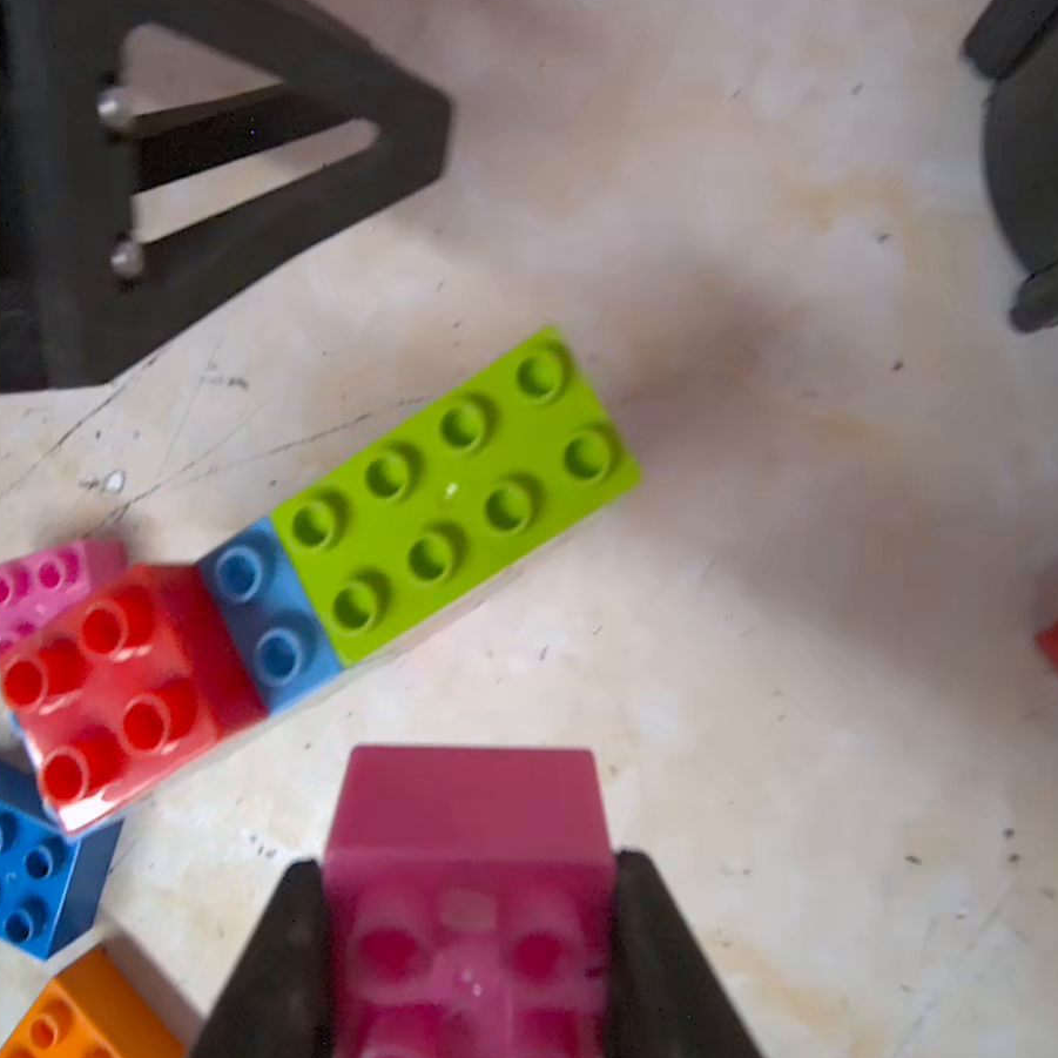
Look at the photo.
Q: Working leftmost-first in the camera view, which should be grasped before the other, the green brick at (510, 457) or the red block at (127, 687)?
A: The red block
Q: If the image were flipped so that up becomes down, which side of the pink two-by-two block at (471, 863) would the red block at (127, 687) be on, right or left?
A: Left
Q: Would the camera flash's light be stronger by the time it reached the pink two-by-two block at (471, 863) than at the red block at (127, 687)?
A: Yes
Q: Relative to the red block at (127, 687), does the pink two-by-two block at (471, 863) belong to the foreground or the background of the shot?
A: The foreground
